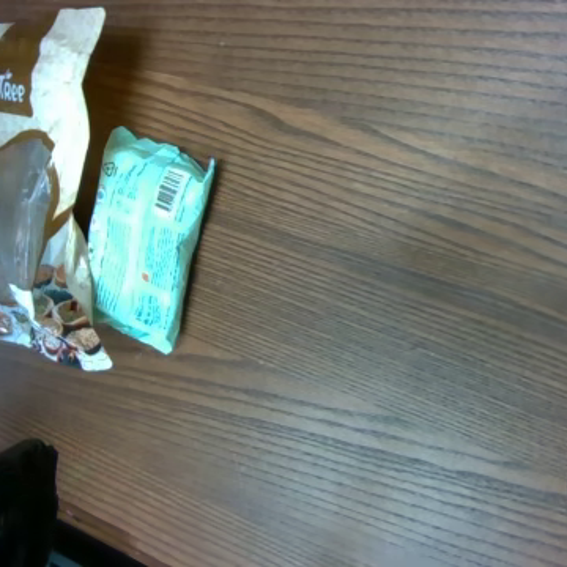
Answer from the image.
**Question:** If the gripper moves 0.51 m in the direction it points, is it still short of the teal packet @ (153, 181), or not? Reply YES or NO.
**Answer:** NO

